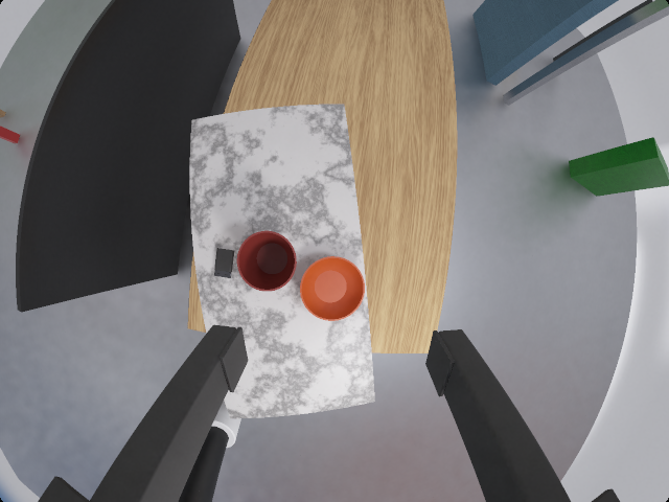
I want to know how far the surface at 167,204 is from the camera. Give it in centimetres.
88.0
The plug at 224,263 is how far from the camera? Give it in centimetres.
45.3
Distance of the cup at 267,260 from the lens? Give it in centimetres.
47.2
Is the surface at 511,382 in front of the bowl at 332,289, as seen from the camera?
No.
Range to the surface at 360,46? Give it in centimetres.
49.9
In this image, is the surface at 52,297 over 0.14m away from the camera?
Yes.
